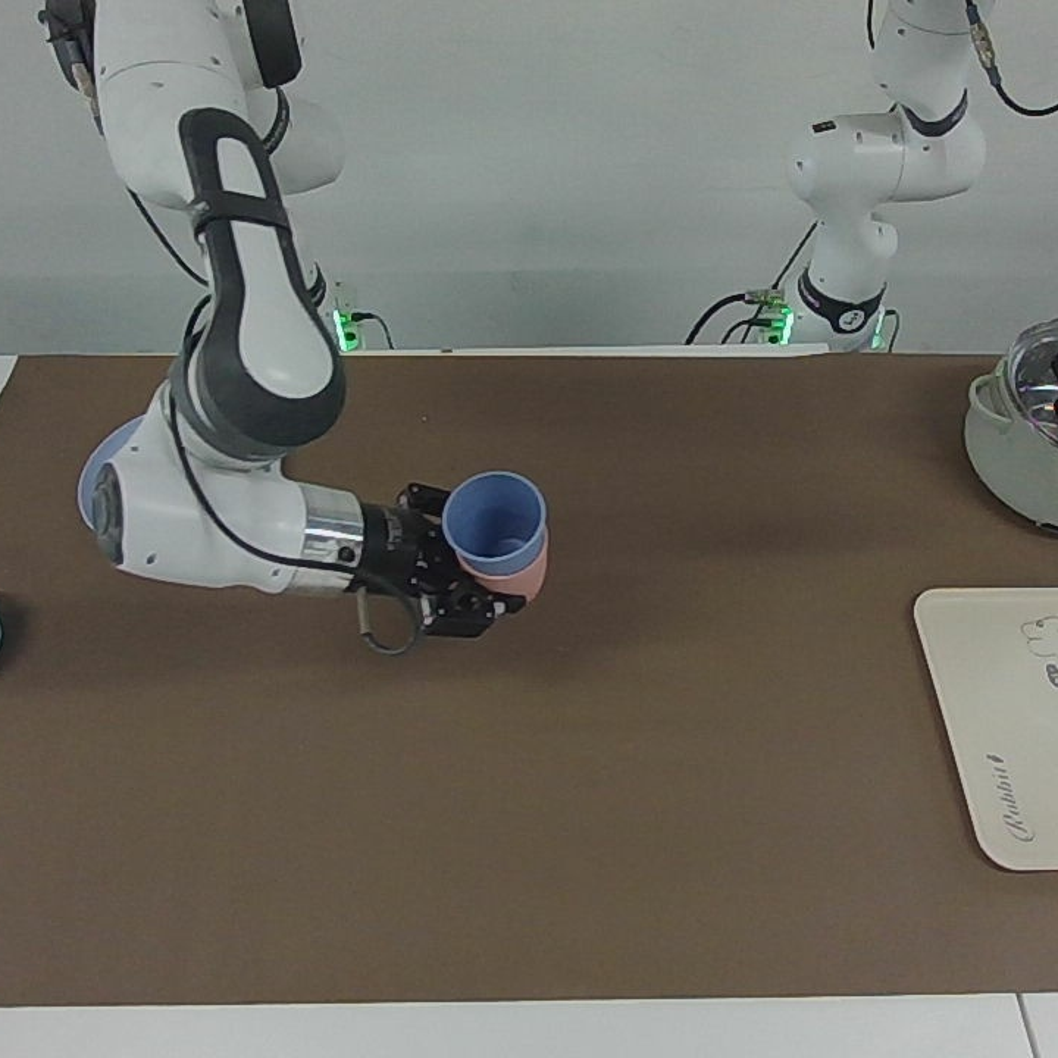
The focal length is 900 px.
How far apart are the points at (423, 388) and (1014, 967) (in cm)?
91.9
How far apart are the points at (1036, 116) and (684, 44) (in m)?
0.687
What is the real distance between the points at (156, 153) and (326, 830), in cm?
60.3
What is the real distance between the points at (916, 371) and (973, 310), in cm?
95.8
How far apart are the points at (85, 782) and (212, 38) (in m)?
0.685
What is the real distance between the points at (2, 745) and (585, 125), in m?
1.340
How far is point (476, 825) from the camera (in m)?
0.871
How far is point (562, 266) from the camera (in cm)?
189.7
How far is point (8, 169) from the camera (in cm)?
165.4
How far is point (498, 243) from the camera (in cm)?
184.0
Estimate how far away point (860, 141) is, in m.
1.105
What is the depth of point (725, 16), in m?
1.493
